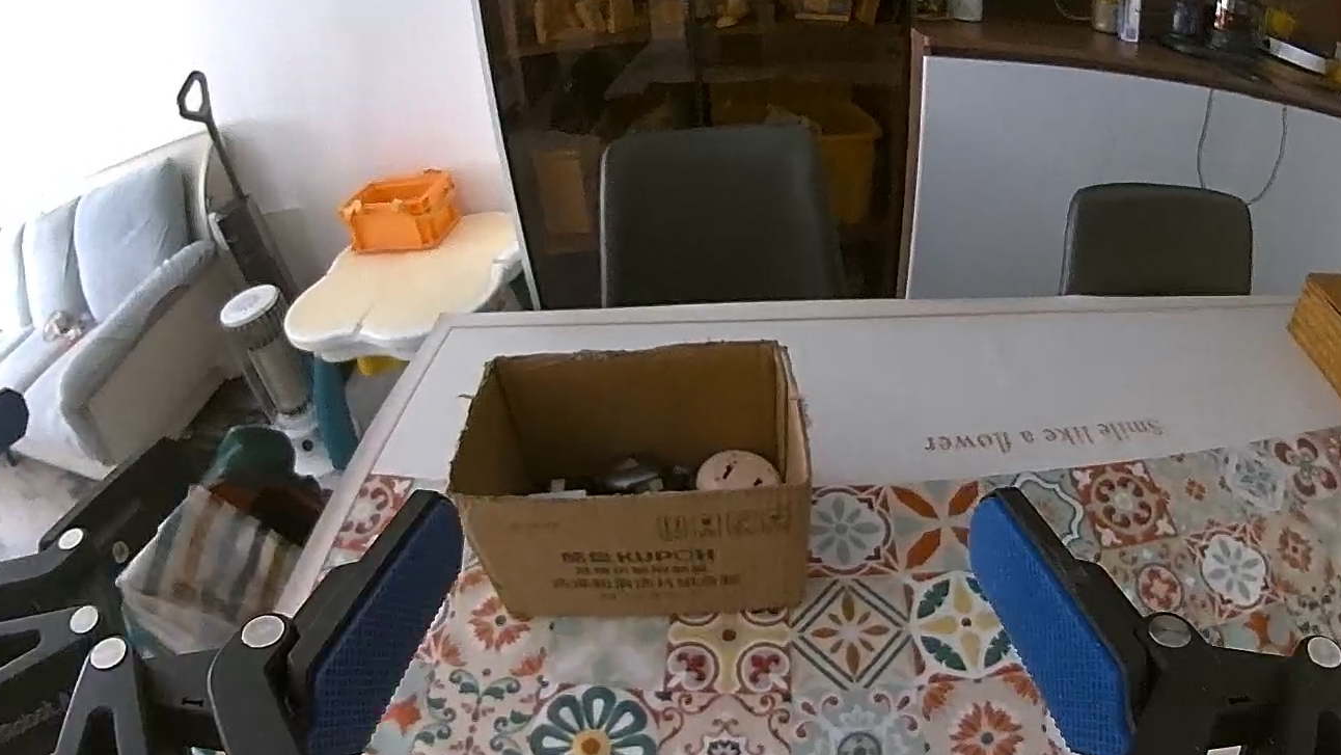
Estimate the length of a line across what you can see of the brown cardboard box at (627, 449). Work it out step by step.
Actual span ≈ 20.1 cm
Opposite edges: (620, 352), (639, 614)
Apparent span = √((639 - 620)² + (614 - 352)²) = 263 px
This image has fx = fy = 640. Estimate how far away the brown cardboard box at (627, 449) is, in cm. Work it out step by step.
Distance = focal length · actual span / apparent span = 640 · 20.1 / 263 = 48.9 cm
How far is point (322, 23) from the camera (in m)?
1.419
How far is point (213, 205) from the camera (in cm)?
157.0
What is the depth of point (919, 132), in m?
1.112
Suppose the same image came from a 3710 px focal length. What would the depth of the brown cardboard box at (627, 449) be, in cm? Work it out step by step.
Distance = focal length · actual span / apparent span = 3710 · 20.1 / 263 = 283.5 cm
